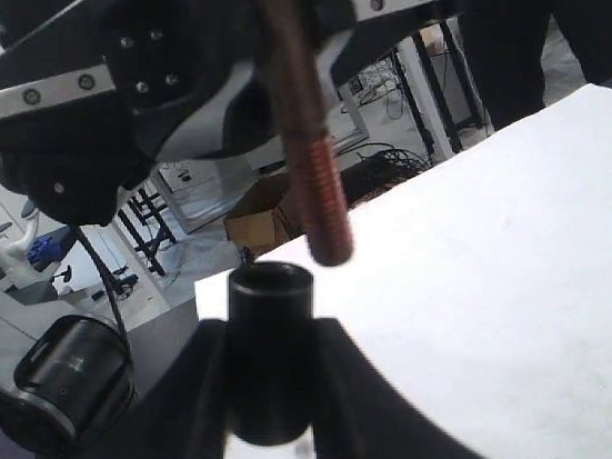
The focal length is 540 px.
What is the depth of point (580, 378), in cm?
37.9
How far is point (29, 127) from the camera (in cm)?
15.7
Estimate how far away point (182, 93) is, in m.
0.149
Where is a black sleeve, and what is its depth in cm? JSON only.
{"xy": [271, 349], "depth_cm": 10.5}
